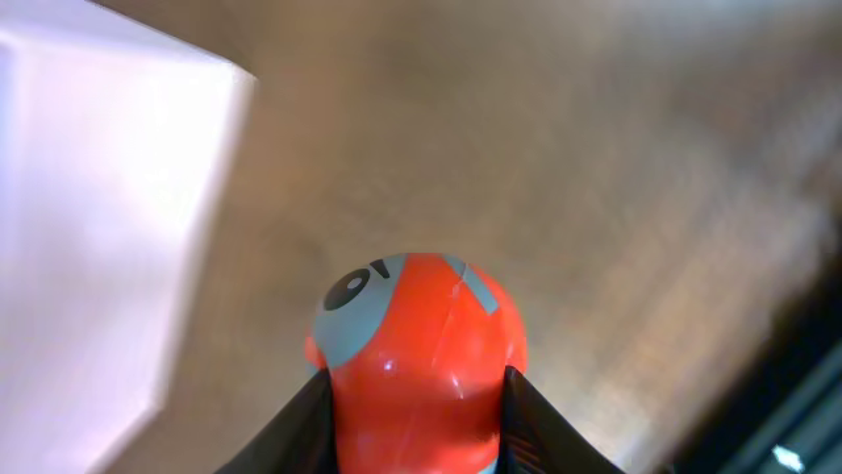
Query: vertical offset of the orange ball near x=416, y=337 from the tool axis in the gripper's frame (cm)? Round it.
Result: Shift 2 cm up to line up.
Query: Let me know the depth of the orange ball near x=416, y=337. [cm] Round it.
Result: 8 cm.
